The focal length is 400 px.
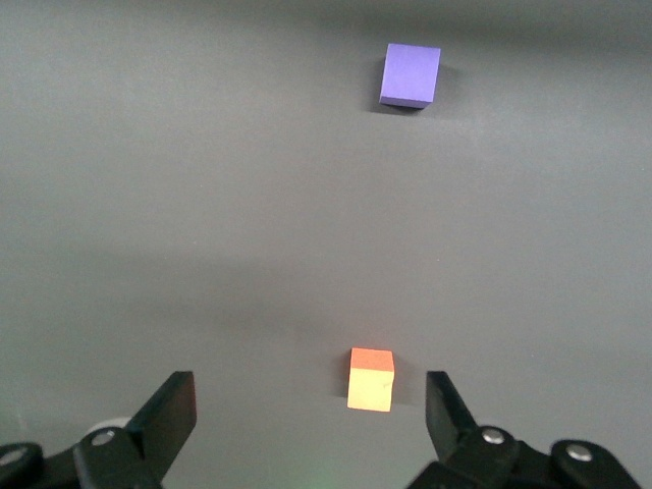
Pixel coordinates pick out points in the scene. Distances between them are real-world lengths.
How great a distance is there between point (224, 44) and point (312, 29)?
0.392ft

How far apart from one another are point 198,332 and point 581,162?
0.60 metres

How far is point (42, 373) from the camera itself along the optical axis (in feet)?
2.14

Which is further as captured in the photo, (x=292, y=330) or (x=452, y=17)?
(x=292, y=330)

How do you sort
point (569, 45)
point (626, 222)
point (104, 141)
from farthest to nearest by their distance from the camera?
point (104, 141), point (626, 222), point (569, 45)

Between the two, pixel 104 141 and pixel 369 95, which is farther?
pixel 104 141

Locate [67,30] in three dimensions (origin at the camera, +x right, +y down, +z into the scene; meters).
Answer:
(-0.360, -0.298, 0.538)

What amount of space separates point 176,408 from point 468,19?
0.54 metres

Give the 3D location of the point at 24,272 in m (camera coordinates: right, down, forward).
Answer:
(-0.482, 0.042, 0.619)

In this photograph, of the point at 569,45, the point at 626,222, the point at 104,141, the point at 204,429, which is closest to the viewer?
the point at 569,45

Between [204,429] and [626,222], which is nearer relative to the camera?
[626,222]

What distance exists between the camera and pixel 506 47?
495 mm

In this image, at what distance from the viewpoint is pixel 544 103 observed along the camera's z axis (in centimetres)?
50.5

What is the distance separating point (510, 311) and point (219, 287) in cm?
42.9

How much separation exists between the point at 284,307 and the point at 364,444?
260mm

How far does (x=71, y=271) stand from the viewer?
61.2 cm

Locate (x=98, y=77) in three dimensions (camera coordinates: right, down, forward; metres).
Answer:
(-0.323, -0.236, 0.548)

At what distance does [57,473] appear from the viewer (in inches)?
3.97

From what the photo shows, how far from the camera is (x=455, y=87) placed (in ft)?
1.67

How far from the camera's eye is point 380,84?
0.52 meters

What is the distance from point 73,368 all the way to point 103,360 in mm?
57

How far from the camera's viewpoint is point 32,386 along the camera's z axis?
0.66 metres

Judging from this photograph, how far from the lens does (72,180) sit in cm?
58.2
